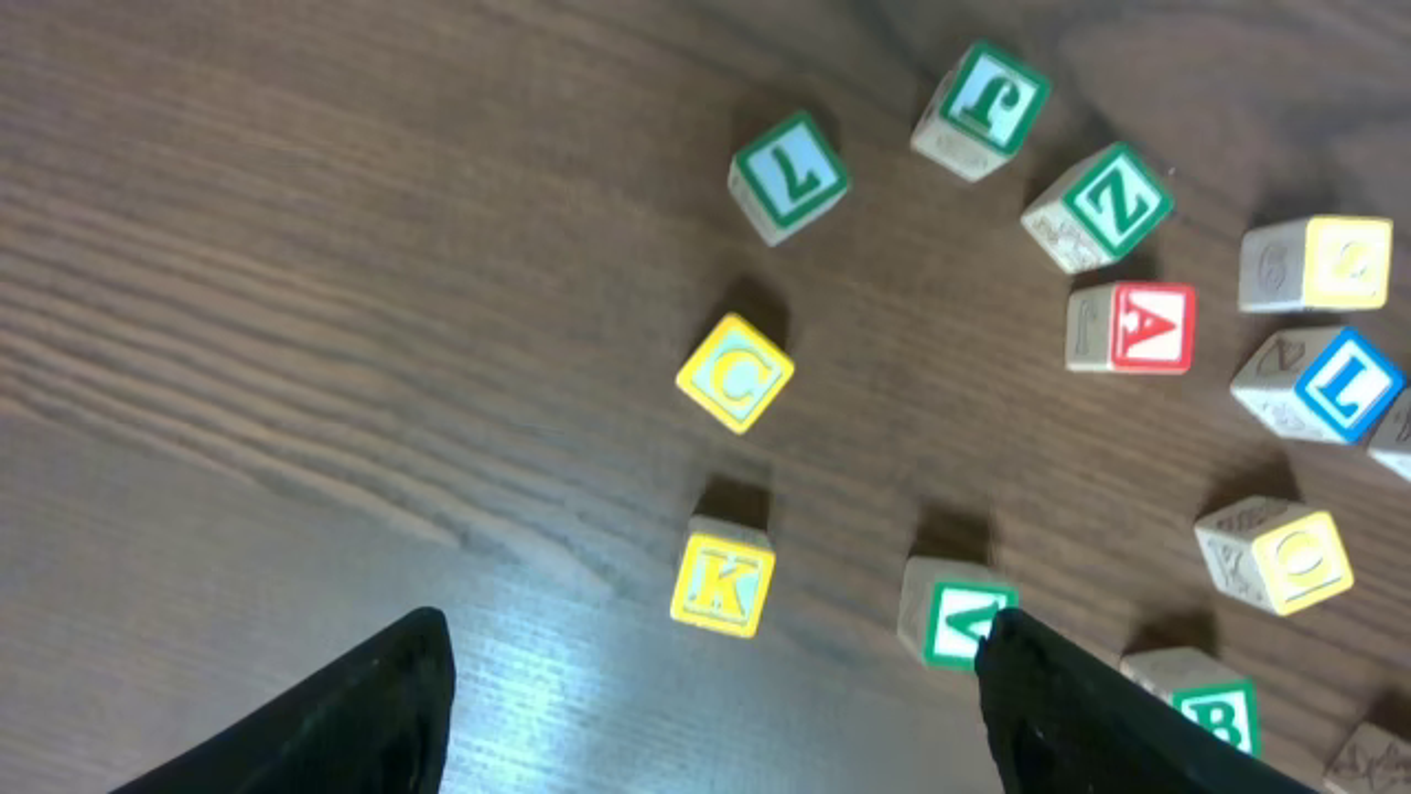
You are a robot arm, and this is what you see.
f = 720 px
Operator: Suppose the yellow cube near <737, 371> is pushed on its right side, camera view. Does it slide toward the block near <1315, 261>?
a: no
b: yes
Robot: a
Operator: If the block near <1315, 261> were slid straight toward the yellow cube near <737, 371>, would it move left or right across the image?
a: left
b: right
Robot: a
